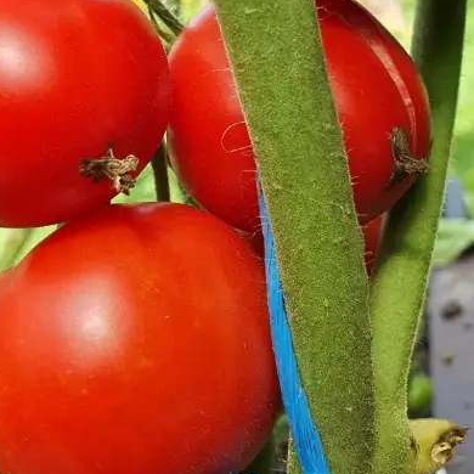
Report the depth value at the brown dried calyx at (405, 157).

35.0 centimeters

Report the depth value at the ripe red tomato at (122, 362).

32.3 centimeters

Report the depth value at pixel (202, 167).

35.3 centimeters

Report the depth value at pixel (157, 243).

33.7 centimeters

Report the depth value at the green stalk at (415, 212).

38.1 centimeters

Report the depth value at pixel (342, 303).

31.8 centimeters

